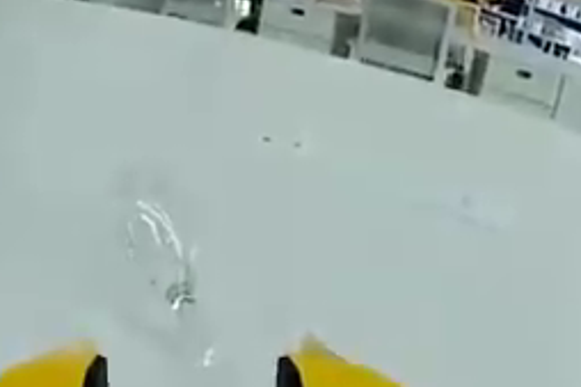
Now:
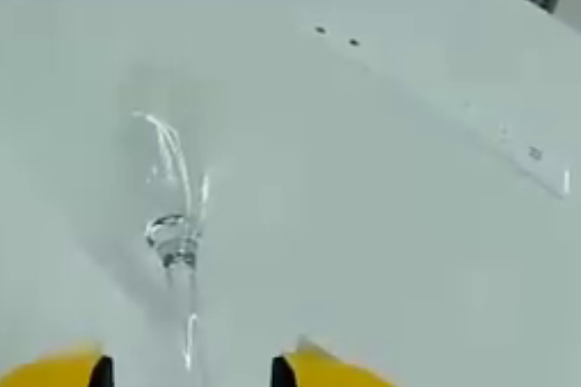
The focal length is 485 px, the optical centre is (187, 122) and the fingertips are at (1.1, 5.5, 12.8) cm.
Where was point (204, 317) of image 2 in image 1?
[210, 348]
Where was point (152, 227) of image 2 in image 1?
[148, 285]
